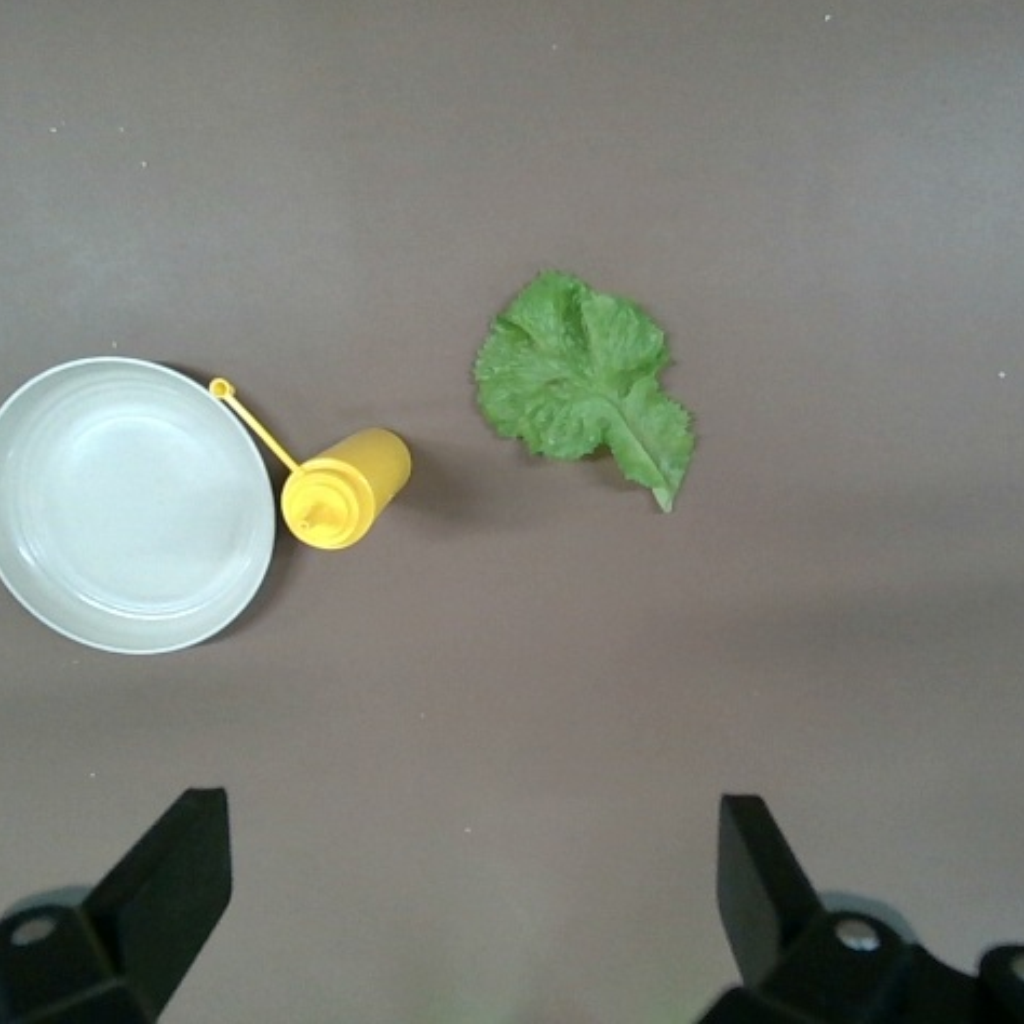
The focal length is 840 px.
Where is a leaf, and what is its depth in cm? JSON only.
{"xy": [571, 359], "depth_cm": 53.3}
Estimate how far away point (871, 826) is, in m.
0.60
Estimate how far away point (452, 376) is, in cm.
54.5
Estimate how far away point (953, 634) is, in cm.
57.4
